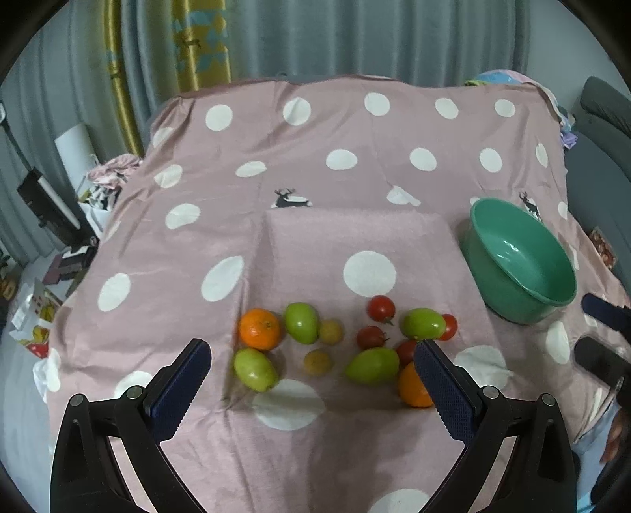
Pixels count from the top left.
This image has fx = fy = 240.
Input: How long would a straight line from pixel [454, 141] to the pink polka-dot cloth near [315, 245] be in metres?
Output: The vector from pixel [454, 141] to the pink polka-dot cloth near [315, 245] has a length of 0.49 m.
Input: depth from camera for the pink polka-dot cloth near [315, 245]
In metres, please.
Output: The pink polka-dot cloth near [315, 245] has a depth from the camera of 0.34 m.
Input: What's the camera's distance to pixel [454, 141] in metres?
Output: The distance between the lens and pixel [454, 141] is 0.49 m.
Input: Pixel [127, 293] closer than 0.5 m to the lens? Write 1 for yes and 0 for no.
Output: 1
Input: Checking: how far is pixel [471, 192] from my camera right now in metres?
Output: The distance between the lens and pixel [471, 192] is 0.45 m.
